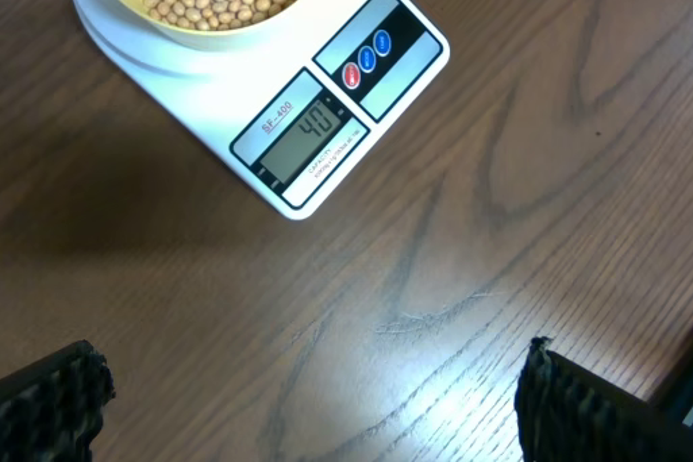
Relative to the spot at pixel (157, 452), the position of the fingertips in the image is higher.
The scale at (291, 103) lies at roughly 26.0 cm from the camera.
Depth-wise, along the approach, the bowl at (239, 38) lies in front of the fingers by 17.5 cm.
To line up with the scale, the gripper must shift left.
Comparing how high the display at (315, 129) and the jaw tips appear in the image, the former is higher.
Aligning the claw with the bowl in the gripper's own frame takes 4.0 cm to the left and 5.6 cm up.
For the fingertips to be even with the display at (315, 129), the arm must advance 18.9 cm.
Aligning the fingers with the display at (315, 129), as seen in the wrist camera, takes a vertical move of 0.5 cm up.
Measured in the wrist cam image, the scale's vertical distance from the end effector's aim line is 1.9 cm up.
